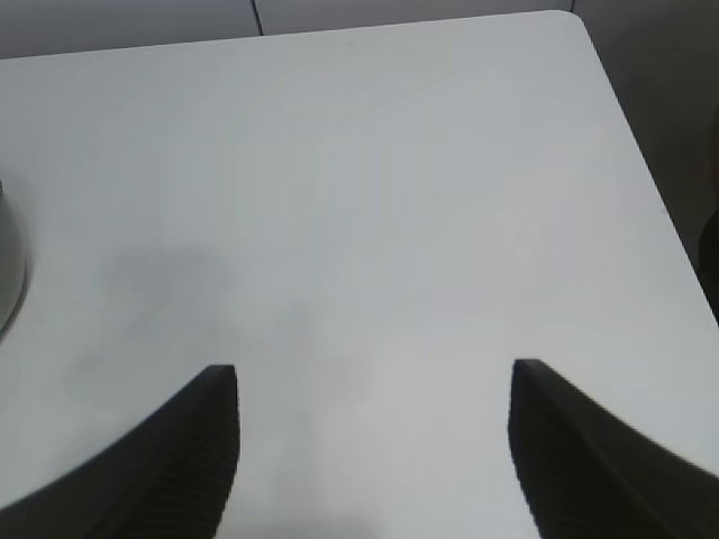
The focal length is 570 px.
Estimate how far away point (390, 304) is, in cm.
40.0
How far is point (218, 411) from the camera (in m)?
0.11
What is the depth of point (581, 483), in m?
0.09
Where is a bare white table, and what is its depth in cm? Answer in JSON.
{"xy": [360, 192], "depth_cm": 46.5}
